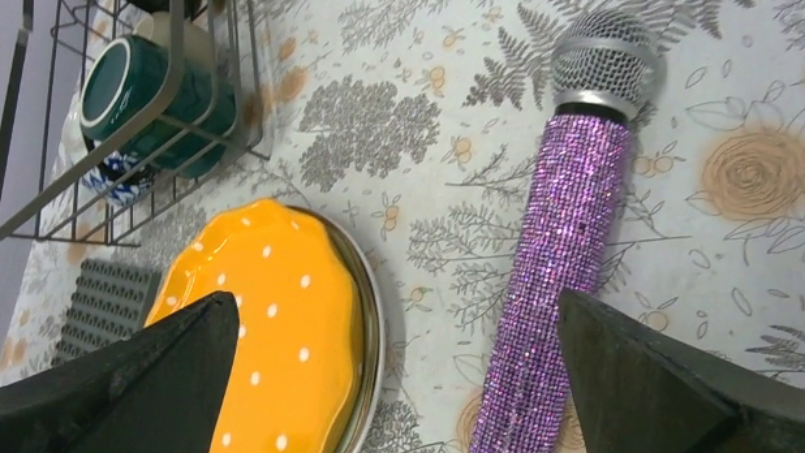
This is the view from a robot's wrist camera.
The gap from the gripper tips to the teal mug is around 322 millimetres.
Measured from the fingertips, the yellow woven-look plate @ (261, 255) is 239 millimetres away.
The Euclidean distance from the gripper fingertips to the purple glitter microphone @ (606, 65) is 168 millimetres.
